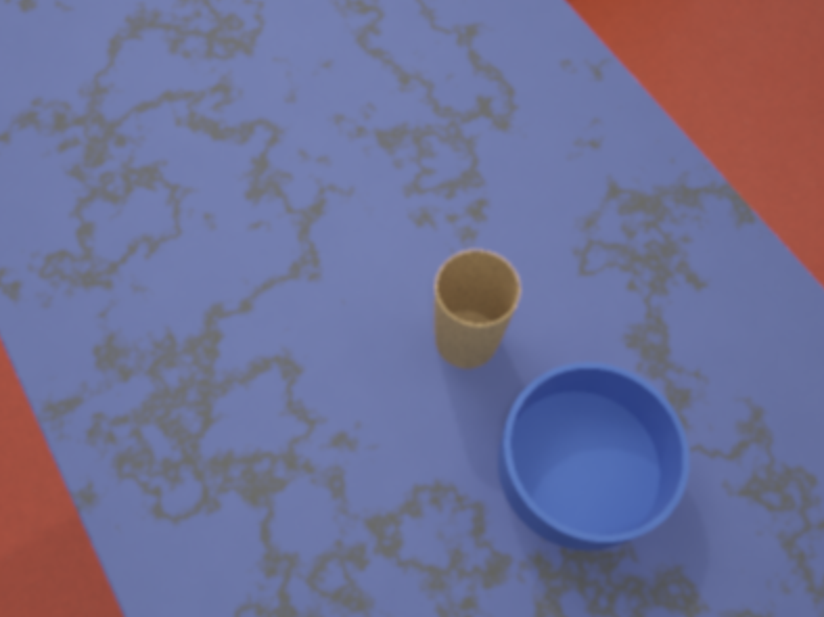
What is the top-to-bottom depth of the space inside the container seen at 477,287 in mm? 92 mm
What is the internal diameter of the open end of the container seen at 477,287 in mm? 58 mm
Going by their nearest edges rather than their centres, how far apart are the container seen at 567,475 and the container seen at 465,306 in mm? 41 mm
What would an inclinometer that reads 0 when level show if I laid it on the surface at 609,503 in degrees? 0 deg
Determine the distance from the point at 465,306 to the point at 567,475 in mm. 158 mm
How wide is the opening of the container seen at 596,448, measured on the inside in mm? 122 mm
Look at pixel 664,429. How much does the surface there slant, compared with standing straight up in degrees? 2 deg
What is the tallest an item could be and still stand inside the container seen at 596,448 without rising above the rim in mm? 49 mm
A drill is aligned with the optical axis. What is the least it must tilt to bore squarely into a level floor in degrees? 25 deg
